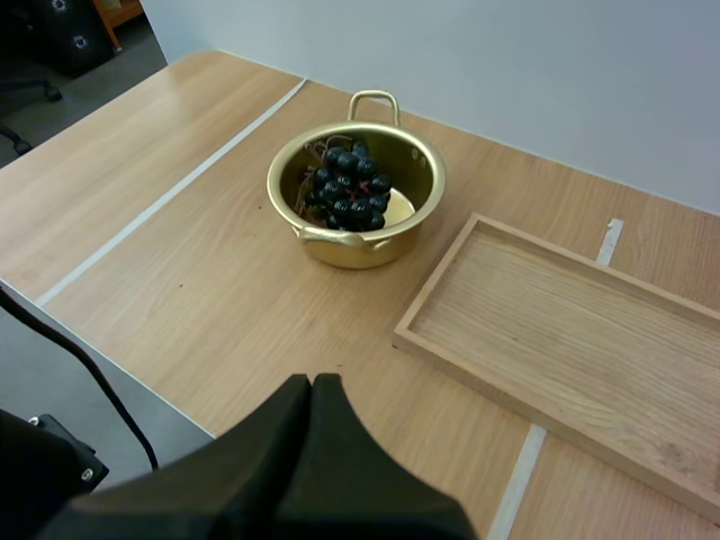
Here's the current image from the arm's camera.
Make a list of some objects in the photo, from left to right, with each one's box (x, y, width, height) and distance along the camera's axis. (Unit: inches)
1. gold metal pot: [268, 90, 178, 179], 17.7 in
2. black grape bunch: [296, 136, 96, 96], 16.6 in
3. wooden tray: [394, 215, 326, 308], 13.8 in

